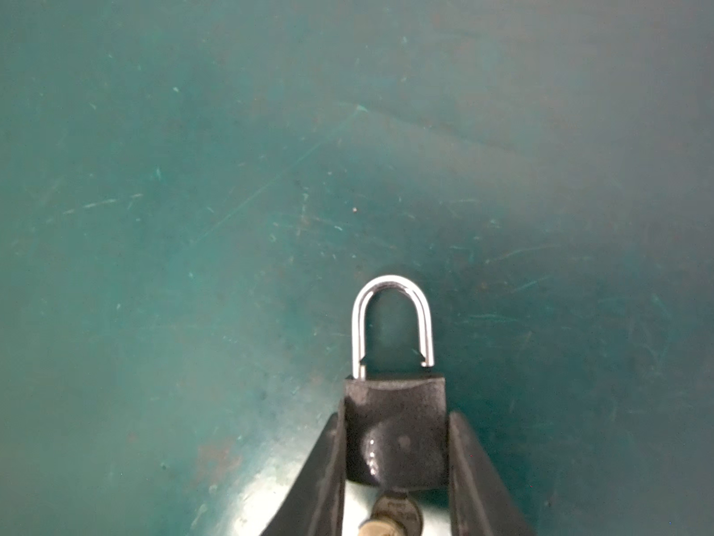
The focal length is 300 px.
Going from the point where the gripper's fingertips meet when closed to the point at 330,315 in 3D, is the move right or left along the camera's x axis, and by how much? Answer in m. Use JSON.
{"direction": "left", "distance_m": 0.021}

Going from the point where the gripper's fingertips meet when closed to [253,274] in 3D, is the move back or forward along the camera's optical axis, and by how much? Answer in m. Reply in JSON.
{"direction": "forward", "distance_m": 0.025}

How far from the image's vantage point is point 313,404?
0.109 meters

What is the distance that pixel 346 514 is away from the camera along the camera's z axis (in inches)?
3.90

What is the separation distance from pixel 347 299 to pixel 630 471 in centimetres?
10.0

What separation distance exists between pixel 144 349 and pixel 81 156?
0.085 metres

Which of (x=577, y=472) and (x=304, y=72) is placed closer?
(x=577, y=472)

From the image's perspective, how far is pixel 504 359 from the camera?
9.3cm

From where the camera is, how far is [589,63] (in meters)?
0.093

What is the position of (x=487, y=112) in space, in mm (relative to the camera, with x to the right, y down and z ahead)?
(47, -52, 101)

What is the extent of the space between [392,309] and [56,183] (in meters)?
0.154

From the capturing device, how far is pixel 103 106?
146mm

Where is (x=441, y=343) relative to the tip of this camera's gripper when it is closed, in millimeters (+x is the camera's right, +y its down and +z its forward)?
(16, -24, 4)

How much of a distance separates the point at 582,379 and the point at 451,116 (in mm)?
94

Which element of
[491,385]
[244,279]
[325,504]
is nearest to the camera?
[325,504]

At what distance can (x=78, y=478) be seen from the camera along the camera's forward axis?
0.131 metres

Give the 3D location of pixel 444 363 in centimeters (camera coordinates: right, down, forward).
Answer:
(3.0, 3.0, 9.8)

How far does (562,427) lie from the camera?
8.7 centimetres

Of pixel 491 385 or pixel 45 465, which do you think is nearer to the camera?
pixel 491 385

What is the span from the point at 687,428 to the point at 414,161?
116 mm

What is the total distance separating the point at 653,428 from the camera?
3.16 inches

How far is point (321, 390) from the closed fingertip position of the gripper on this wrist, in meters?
0.029

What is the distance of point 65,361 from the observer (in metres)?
0.138

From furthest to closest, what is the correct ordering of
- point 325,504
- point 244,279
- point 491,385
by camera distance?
point 244,279, point 491,385, point 325,504

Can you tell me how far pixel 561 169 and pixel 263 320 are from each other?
4.58 inches

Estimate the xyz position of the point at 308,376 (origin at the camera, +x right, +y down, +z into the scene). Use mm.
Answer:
(-16, 36, 110)

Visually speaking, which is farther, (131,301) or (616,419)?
(131,301)
